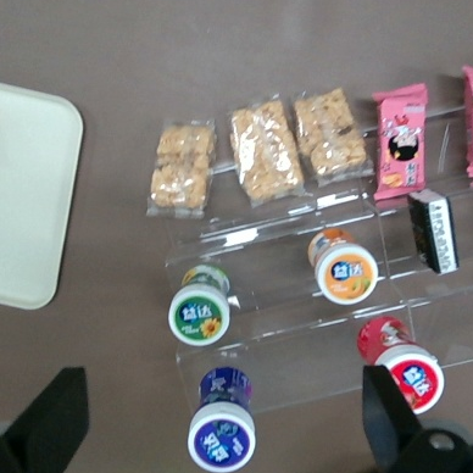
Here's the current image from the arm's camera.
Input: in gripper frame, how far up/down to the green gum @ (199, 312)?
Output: down by 75 mm
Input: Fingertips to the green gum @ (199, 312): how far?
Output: ~277 mm
